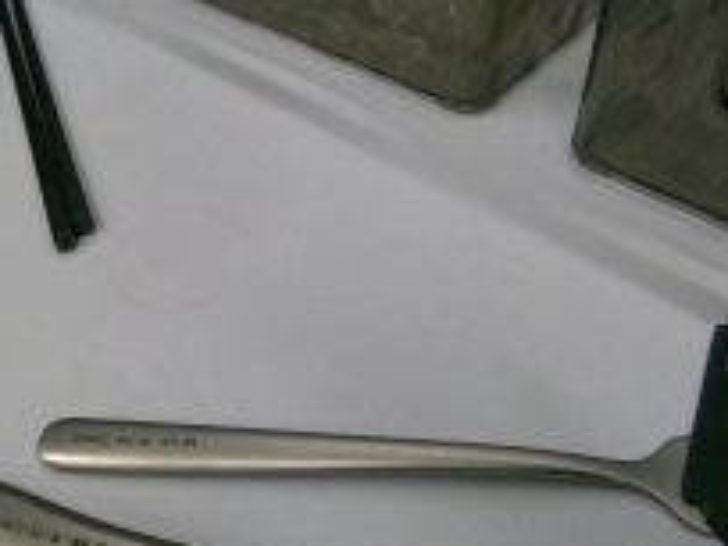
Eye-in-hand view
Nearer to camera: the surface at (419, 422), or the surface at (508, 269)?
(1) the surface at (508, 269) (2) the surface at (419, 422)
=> 2
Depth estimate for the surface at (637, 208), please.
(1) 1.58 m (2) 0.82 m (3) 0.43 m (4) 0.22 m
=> 4
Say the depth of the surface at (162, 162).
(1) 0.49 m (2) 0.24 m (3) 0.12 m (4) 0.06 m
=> 2
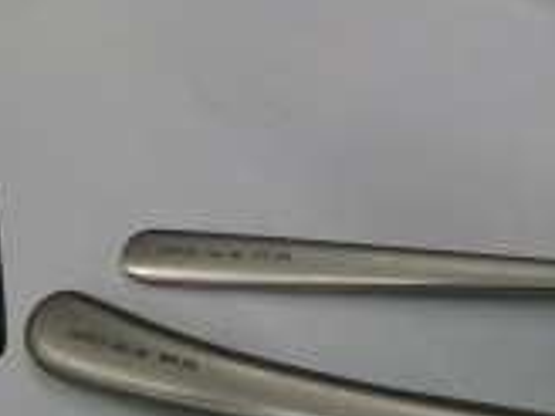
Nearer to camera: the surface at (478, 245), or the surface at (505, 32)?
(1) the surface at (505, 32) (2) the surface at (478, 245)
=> 2
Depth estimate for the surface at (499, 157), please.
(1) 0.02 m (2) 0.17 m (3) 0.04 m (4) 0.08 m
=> 2
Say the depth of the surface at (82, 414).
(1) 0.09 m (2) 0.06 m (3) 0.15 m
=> 3
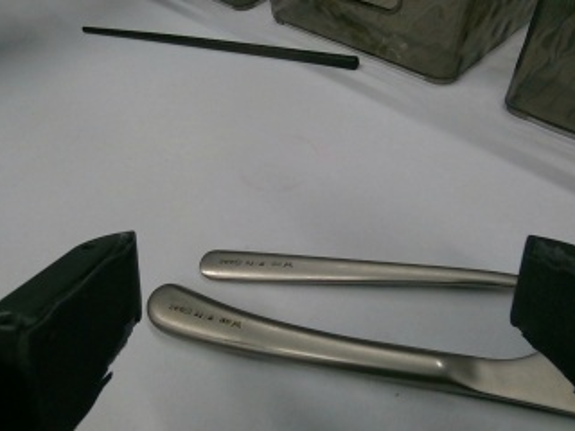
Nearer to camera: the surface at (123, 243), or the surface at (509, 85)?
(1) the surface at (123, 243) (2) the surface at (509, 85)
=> 1
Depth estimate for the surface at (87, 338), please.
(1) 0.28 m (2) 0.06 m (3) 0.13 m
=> 2
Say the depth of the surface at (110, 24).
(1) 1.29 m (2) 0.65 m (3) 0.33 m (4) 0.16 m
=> 3
